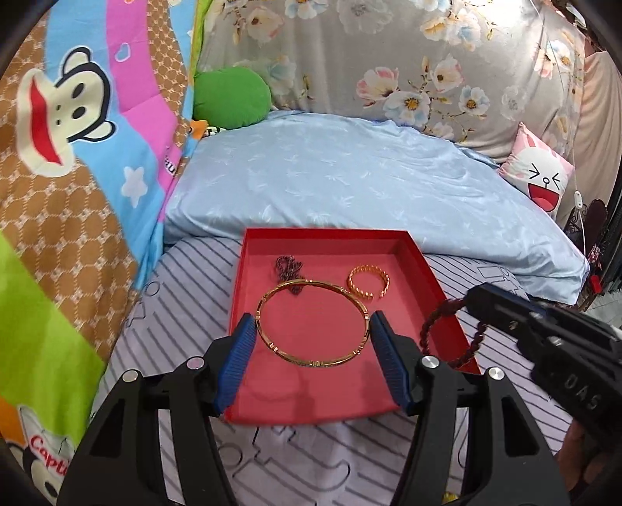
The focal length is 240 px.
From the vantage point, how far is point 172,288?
0.28 metres

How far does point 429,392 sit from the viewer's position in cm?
6.1

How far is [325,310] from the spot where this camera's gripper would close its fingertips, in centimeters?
16.0

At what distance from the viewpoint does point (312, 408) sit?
7.67 inches

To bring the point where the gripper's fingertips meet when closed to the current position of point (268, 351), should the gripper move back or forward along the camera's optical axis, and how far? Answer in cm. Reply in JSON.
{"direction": "forward", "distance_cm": 10.7}

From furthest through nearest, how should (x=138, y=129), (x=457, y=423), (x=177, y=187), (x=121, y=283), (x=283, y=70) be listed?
(x=283, y=70) → (x=177, y=187) → (x=138, y=129) → (x=121, y=283) → (x=457, y=423)

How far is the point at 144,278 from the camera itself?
29.9 centimetres

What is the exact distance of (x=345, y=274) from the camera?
33.1cm

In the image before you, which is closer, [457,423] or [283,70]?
[457,423]

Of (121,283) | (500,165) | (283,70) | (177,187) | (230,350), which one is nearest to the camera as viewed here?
(230,350)

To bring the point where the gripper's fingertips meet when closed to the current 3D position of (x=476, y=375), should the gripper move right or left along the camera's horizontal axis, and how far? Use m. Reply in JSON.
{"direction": "right", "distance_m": 0.063}

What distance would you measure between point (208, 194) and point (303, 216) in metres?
0.18

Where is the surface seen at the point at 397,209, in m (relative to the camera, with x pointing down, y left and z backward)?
(-0.081, -0.162, -0.422)

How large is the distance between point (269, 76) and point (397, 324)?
1.03m

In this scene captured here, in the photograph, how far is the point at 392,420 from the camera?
186mm

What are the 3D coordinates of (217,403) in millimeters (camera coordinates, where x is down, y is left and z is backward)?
(48, 30, -61)

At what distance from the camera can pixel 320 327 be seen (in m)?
0.27

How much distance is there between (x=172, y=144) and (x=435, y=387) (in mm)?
534

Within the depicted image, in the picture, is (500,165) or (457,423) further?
(500,165)

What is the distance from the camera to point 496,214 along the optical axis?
0.49 meters

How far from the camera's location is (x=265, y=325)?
26.1cm

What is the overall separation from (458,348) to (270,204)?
33.7cm

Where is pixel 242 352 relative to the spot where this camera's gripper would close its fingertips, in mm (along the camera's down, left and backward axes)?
(8, 29, 36)

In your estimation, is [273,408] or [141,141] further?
[141,141]

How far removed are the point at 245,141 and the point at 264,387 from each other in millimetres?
636

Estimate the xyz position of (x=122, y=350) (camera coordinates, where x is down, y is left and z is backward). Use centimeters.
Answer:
(11.6, 22.4, -20.1)

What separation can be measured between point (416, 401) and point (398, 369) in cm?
1.6
